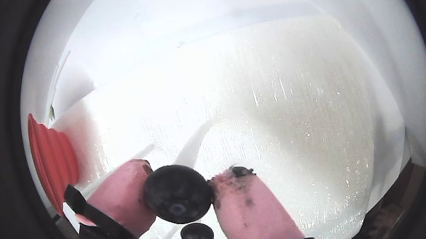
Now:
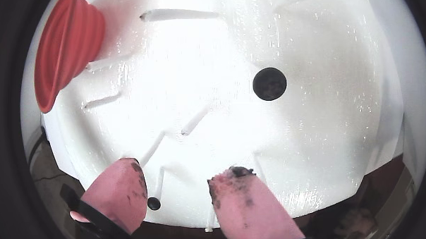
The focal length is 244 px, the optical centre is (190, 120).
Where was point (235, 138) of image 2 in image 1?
out of view
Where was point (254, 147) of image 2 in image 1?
out of view
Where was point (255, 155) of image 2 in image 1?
out of view
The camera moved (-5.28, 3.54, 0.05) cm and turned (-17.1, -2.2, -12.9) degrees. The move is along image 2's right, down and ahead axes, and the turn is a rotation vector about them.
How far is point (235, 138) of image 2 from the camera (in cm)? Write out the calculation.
Same point in image 1: out of view, so can't triangulate
Estimated depth ≈ 15.5 cm
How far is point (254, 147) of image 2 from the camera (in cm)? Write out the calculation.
Same point in image 1: out of view, so can't triangulate
Estimated depth ≈ 15.5 cm
